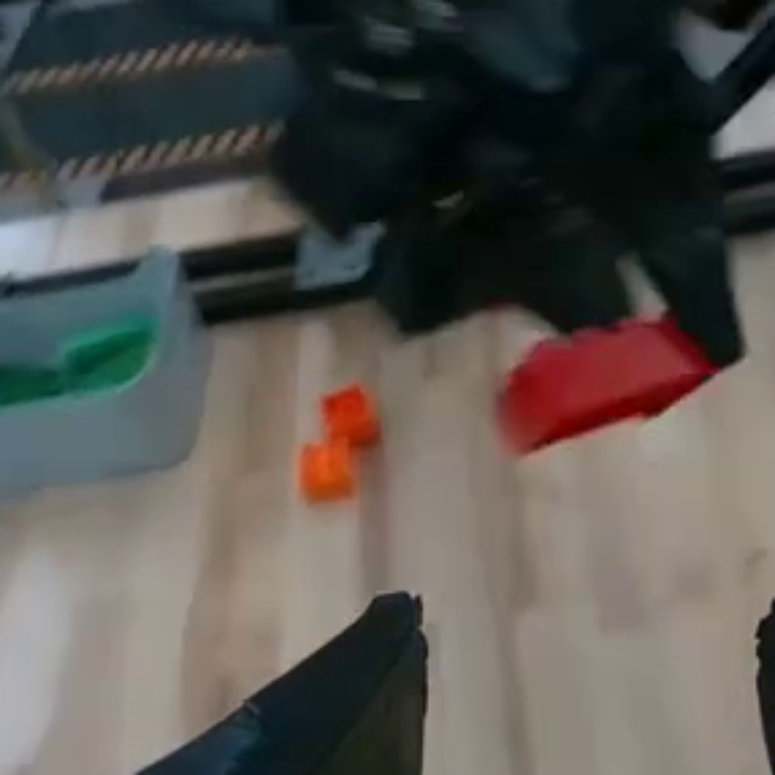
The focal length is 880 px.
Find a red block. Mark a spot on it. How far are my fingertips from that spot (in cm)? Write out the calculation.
Where the fingertips would meet: pixel (595, 633), depth ≈ 11.0 cm
Red block: pixel (594, 378), depth ≈ 25.1 cm
Forward = object depth − fingertip depth = 25.1 − 11.0 = 14.1 cm
Right of the fingertips ≈ 1.3 cm
Down from the fingertips ≈ -4.8 cm
Distance = √(forward² + right² + down²) = √(14.1² + 1.3² + (-4.8)²) = 15.0 cm
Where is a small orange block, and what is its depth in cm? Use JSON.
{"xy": [348, 407], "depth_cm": 56.4}
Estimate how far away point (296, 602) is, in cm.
50.7
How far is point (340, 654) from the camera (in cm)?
8.7
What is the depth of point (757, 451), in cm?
53.2
